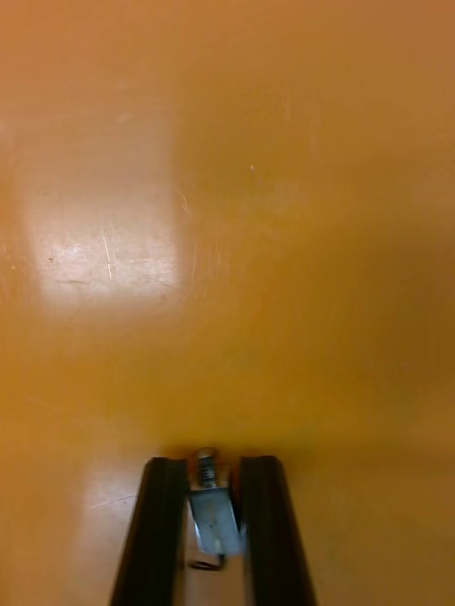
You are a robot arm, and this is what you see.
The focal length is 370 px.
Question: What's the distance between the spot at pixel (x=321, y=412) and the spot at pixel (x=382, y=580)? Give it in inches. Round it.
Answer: 2

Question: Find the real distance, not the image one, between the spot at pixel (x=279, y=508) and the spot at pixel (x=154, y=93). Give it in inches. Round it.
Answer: 4

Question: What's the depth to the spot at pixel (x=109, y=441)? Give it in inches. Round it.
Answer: 4

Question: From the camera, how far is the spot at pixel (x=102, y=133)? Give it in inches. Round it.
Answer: 4

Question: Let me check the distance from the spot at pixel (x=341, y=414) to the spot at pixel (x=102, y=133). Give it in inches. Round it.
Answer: 4

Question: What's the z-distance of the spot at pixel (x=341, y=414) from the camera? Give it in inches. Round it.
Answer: 4

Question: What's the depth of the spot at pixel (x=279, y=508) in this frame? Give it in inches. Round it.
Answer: 3

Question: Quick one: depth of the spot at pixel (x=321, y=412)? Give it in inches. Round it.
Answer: 4

